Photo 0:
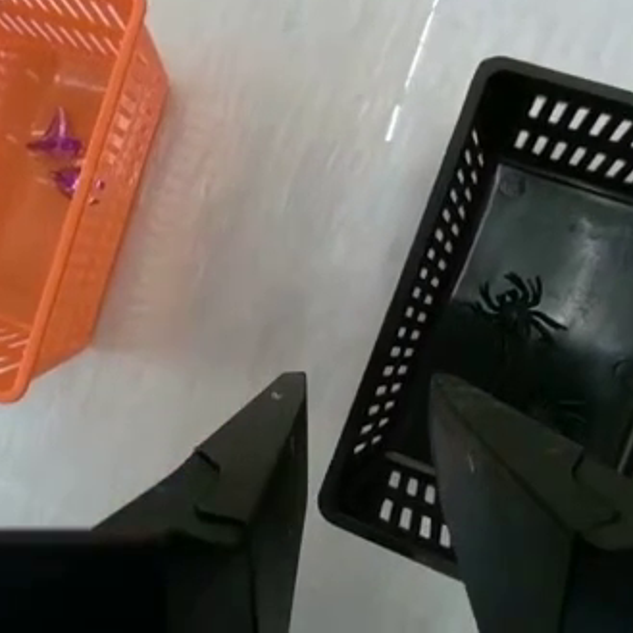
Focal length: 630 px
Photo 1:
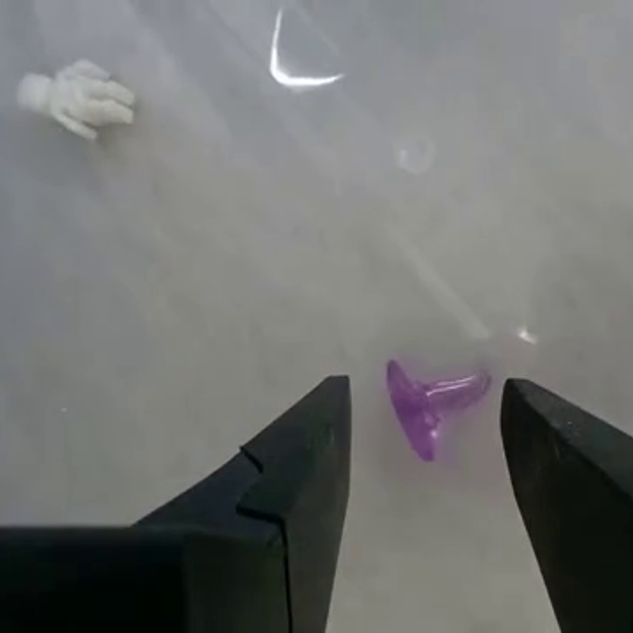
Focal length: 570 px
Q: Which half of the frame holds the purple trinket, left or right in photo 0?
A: left
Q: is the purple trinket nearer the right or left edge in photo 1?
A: right
